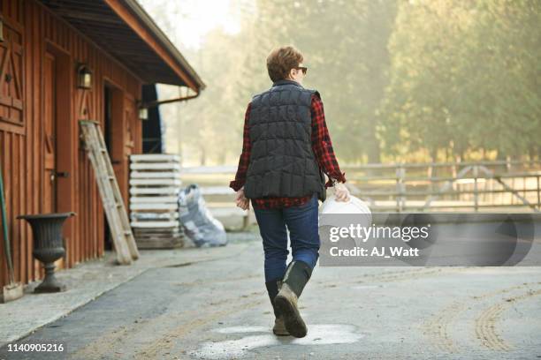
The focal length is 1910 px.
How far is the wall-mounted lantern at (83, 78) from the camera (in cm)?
2484.4
